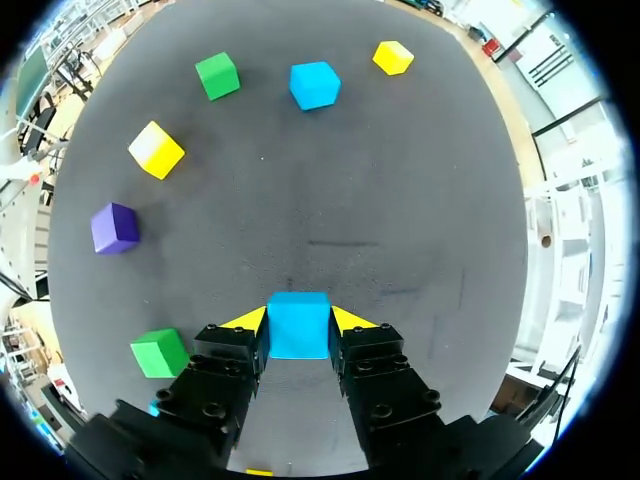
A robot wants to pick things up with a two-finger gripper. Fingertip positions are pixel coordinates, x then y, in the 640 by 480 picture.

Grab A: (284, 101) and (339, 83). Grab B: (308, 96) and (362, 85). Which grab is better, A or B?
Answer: A

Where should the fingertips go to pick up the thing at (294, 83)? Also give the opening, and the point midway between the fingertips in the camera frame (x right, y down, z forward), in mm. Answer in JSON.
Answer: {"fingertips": [[271, 94], [350, 88]], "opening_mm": 71, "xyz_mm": [5, -124, 152]}

